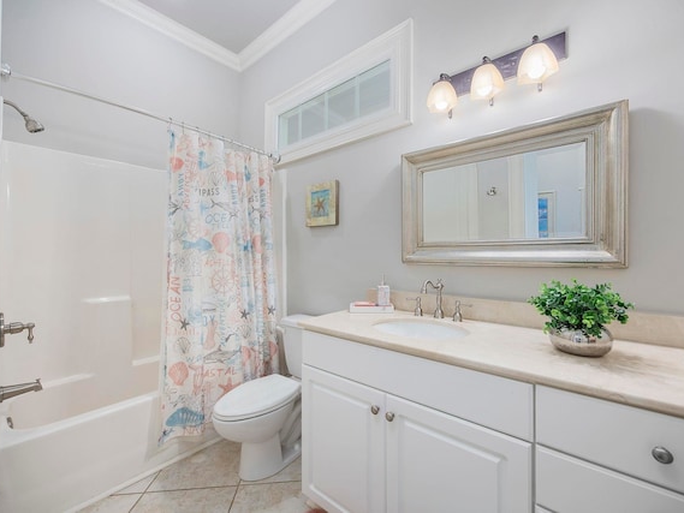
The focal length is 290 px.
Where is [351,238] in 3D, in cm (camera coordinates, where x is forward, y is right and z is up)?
(181, 6, 11)

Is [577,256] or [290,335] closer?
[577,256]

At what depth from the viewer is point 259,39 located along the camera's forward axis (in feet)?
7.66

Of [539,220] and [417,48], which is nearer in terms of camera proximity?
[539,220]

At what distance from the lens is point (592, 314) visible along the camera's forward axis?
0.80 meters

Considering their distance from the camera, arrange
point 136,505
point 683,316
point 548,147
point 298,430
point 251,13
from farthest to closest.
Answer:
point 251,13
point 298,430
point 136,505
point 548,147
point 683,316

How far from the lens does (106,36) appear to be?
2.02 metres

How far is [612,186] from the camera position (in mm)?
993

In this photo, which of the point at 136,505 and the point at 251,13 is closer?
the point at 136,505

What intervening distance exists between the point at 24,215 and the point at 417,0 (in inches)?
97.5

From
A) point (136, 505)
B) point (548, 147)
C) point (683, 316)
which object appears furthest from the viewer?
point (136, 505)

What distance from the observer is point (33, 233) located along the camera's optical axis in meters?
1.75

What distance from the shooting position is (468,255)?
134 centimetres

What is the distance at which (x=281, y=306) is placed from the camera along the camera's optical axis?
2238 mm

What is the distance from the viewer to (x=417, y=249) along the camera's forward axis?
59.3 inches

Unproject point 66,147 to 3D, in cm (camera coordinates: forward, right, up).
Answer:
(187, -172, 68)

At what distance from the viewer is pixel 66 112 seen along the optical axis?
1874 mm

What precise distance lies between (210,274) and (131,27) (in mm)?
1924

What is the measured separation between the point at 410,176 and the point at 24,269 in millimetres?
2244

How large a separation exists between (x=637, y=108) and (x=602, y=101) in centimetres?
11

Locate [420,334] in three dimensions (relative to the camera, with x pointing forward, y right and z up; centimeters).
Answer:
(135, 37, -36)

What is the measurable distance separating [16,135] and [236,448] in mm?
2227

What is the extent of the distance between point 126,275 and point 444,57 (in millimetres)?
2359
